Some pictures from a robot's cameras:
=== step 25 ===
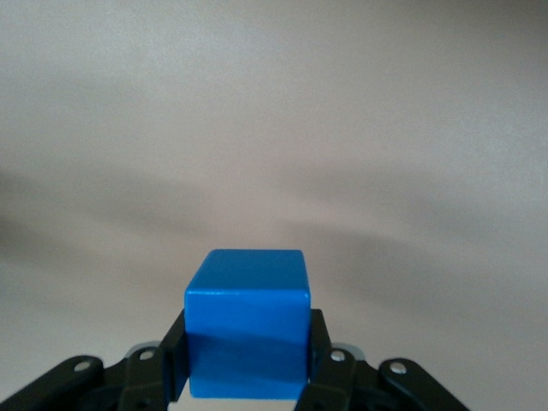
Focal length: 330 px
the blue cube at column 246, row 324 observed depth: 0.13 meters
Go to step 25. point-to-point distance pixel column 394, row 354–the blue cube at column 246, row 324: 0.30 meters
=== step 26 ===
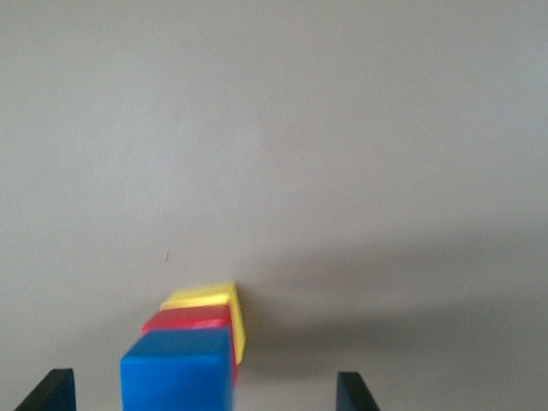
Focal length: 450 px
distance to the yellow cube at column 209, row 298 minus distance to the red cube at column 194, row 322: 0.06 meters
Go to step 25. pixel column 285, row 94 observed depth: 0.29 meters
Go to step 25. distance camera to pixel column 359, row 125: 0.30 meters
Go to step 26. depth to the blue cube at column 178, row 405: 0.20 meters
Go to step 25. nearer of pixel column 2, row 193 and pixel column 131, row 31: Pixel column 131, row 31
